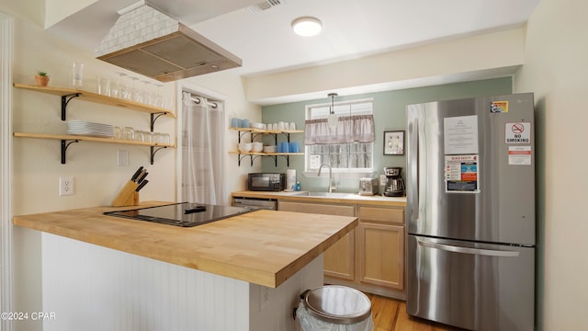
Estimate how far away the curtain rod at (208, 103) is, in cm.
303.1
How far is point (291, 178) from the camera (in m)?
3.529
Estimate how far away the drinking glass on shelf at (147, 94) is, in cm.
211.1
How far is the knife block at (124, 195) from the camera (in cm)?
197.7
